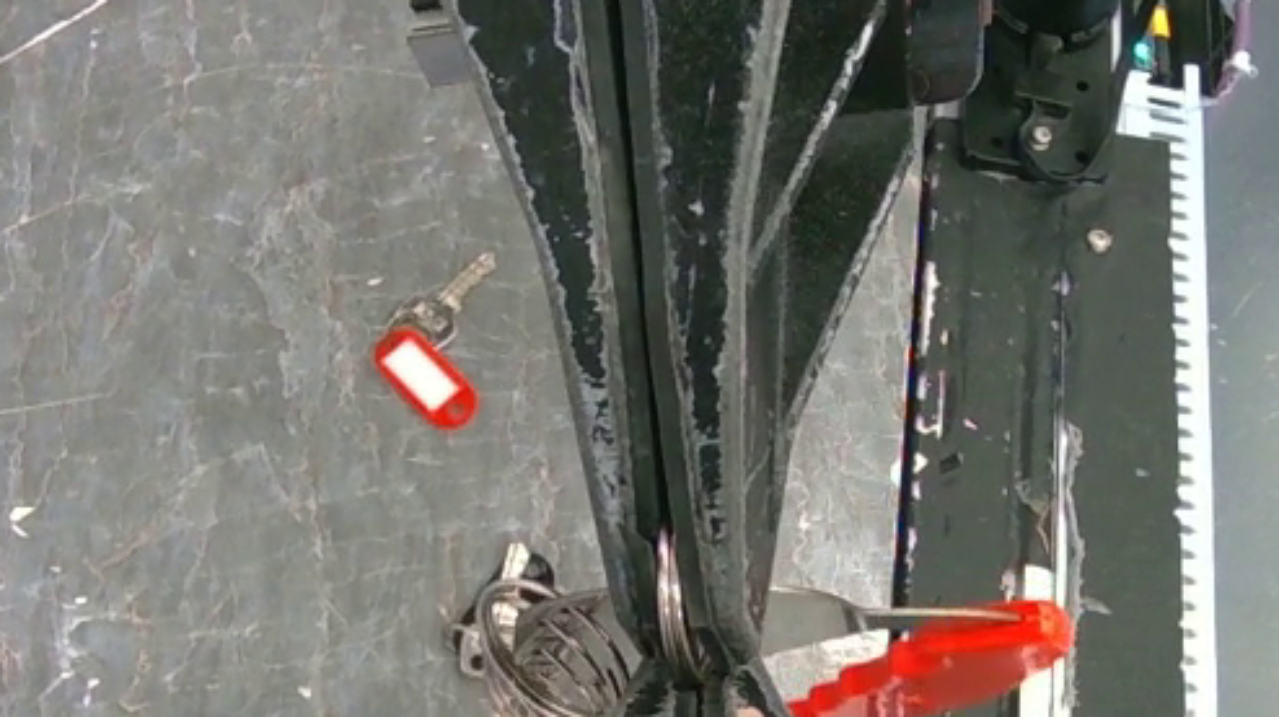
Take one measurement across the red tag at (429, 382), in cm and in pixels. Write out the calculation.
Real span ~ 4.9 cm
Edge pixels: (383, 336), (467, 420)
Span in the image = sqrt((467 - 383)**2 + (420 - 336)**2) = 119 px
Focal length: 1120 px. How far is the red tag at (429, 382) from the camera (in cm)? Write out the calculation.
Depth = focal length * real span / span in the image = 1120 * 4.9 / 119 = 46.1 cm
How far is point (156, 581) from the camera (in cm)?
40.9
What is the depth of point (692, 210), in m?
0.099
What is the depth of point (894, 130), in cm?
14.5
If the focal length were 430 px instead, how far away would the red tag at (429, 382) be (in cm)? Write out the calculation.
Depth = focal length * real span / span in the image = 430 * 4.9 / 119 = 17.7 cm
